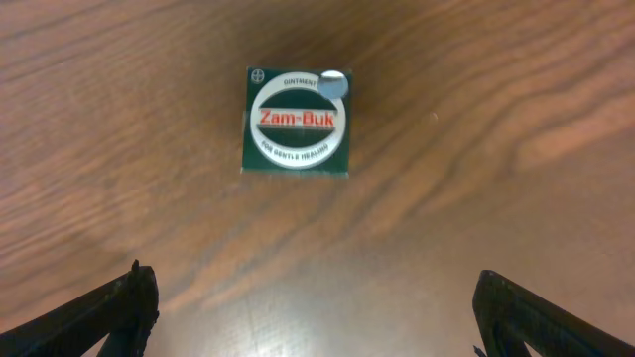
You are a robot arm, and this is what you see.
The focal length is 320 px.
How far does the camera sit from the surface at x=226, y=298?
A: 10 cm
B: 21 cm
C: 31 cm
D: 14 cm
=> B: 21 cm
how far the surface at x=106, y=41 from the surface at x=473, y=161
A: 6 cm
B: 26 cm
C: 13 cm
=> B: 26 cm
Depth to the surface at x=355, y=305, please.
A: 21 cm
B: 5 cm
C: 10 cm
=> A: 21 cm
